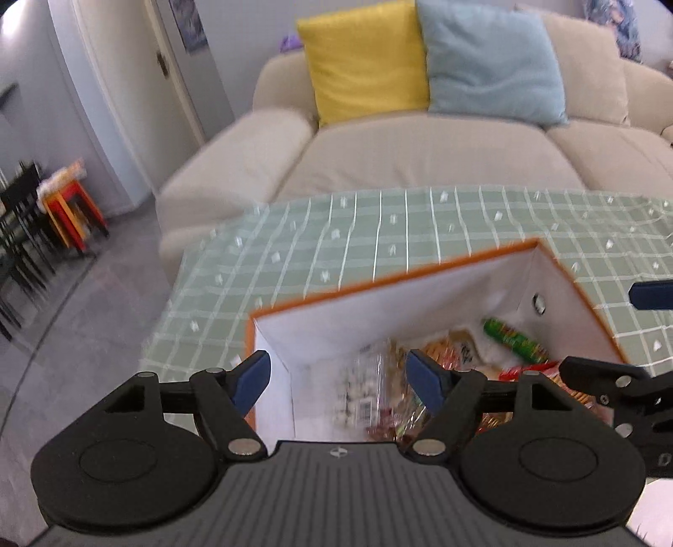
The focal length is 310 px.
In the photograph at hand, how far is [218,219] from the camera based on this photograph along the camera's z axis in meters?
0.672

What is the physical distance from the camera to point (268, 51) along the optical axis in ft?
3.485

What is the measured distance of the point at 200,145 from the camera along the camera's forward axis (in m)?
2.443

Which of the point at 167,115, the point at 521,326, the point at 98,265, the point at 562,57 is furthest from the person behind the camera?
the point at 167,115

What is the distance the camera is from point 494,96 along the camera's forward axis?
2.295 feet

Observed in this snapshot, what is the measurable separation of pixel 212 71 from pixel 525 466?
2760 mm

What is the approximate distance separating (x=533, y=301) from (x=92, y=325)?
5.474 ft

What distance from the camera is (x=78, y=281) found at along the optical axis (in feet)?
4.996

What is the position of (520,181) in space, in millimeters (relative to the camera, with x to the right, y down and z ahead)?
(366, -200, 529)

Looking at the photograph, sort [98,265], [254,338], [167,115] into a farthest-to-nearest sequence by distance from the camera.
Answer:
1. [167,115]
2. [98,265]
3. [254,338]

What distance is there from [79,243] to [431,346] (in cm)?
238.6

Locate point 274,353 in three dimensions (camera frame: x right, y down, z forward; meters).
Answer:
(-0.066, 0.075, 0.321)

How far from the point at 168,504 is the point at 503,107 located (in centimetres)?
99.3

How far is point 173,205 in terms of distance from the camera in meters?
0.682

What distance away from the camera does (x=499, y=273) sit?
0.288 m

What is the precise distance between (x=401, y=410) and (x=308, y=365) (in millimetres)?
126

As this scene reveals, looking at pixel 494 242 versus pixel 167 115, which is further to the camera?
pixel 167 115

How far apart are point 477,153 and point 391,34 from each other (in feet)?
1.643

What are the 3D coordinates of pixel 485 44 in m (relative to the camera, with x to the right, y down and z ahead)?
(0.427, -0.685, 0.639)

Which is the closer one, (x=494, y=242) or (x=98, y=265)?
(x=494, y=242)

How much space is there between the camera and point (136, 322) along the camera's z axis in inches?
43.73

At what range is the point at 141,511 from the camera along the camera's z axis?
0.115ft

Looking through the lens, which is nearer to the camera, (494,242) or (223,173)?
(494,242)
